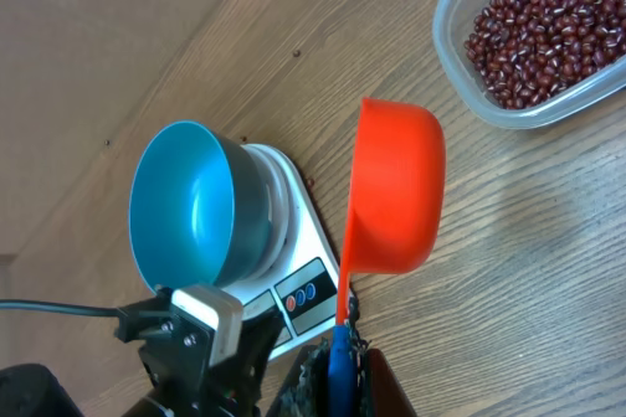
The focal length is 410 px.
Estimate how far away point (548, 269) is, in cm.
28.6
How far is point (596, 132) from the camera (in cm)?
27.2
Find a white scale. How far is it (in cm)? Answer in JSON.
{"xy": [292, 281], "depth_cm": 39.2}
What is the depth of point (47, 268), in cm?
78.1
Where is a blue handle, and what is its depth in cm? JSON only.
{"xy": [342, 374], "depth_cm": 7.7}
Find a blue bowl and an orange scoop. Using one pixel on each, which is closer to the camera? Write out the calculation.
Blue bowl: at (199, 206), depth ~ 44.4 cm
Orange scoop: at (400, 147), depth ~ 11.7 cm
Comparison: 11.7 < 44.4
Closer: orange scoop
